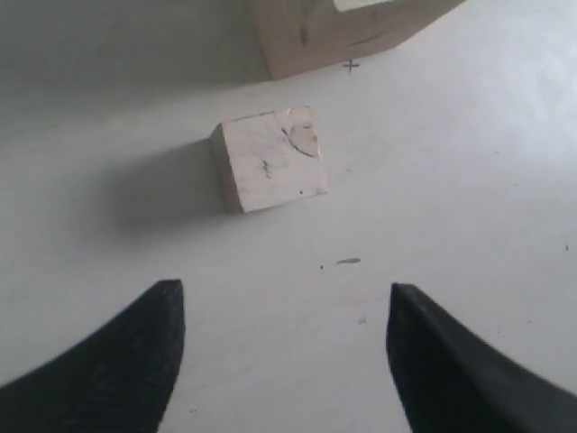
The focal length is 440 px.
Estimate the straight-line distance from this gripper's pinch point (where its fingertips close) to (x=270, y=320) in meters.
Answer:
0.105

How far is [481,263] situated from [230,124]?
17.3 centimetres

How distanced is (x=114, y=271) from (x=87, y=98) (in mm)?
78

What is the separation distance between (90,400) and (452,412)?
0.201ft

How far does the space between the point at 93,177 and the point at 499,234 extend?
22.5 cm

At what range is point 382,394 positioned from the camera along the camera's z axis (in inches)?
9.31

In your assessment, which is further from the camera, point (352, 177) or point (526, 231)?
point (526, 231)

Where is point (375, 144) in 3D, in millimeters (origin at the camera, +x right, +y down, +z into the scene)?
(49, -28, 244)

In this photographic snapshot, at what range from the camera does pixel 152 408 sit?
97mm

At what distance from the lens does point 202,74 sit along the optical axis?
21.6cm

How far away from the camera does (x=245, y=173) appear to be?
0.181 m

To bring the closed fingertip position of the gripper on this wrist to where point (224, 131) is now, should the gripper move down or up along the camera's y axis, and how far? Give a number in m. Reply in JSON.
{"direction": "up", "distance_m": 0.058}

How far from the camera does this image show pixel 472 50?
0.877 ft

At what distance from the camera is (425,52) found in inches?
10.12

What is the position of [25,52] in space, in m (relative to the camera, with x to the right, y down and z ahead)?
(-0.112, -0.062, 0.193)

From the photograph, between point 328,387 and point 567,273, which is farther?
point 567,273

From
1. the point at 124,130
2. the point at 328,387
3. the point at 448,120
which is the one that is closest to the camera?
the point at 124,130

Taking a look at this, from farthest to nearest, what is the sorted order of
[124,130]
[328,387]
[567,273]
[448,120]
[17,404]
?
[567,273] > [448,120] > [328,387] > [124,130] > [17,404]

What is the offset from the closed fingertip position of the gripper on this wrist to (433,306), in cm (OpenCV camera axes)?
(3.2, -0.6, -1.6)

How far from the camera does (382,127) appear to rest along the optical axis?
9.67 inches

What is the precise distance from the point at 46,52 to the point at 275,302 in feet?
0.506

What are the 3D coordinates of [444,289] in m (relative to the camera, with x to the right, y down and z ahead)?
(0.089, 0.052, 0.252)

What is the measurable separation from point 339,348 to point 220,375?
0.203ft

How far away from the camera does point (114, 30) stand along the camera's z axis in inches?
8.06

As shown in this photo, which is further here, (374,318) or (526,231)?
(526,231)

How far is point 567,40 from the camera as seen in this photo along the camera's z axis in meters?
0.292

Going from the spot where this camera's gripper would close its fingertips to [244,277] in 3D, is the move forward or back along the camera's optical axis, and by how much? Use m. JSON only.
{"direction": "forward", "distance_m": 0.097}
